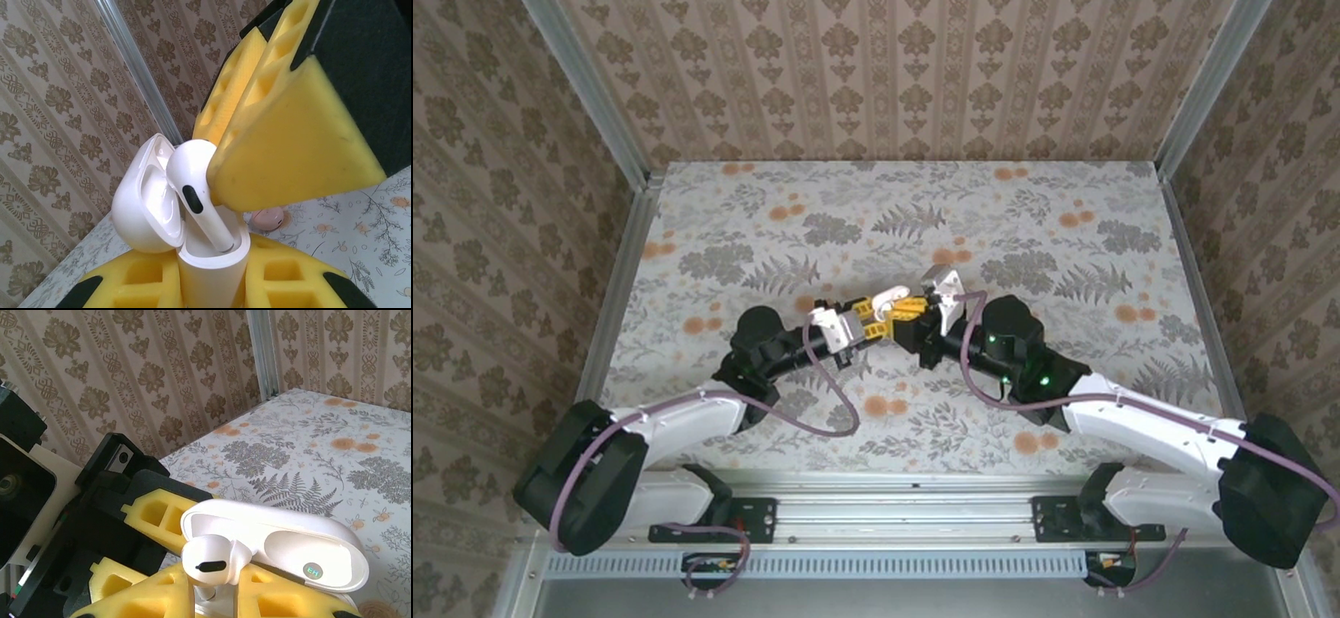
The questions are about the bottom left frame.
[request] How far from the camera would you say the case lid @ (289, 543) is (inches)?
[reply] ~3.5 in
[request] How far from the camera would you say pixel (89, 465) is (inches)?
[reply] ~5.8 in
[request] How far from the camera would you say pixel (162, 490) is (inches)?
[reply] ~5.0 in
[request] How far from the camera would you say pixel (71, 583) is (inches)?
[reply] ~4.8 in
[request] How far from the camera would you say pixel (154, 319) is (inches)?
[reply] ~25.3 in
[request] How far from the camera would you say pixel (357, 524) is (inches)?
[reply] ~15.2 in
